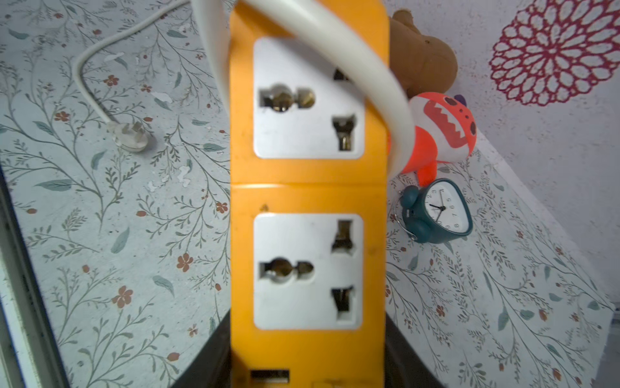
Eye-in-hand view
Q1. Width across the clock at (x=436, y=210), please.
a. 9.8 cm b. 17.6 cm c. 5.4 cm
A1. a

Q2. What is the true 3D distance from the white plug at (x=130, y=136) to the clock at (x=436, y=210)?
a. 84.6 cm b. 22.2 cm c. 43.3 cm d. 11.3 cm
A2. c

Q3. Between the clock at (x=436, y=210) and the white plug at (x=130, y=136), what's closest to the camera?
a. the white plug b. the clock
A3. a

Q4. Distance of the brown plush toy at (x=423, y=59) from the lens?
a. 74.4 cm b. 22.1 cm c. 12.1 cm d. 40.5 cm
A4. d

